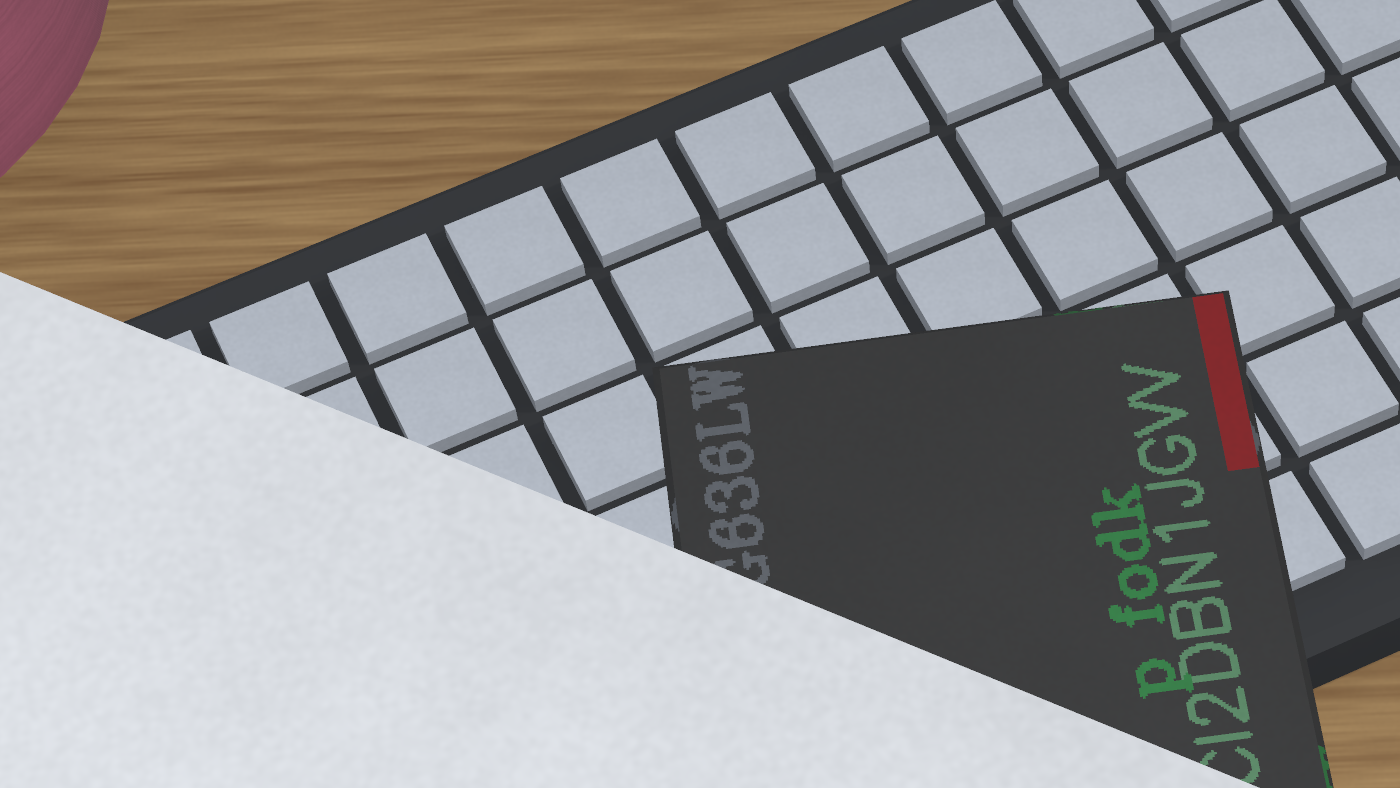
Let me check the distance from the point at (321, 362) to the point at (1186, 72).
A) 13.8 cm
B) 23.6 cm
A) 13.8 cm
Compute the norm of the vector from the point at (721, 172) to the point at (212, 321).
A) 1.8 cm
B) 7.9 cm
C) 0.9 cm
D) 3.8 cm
B) 7.9 cm
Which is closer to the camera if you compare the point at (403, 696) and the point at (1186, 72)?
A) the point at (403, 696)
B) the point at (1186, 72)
A) the point at (403, 696)
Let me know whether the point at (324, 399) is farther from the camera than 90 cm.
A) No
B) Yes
A) No
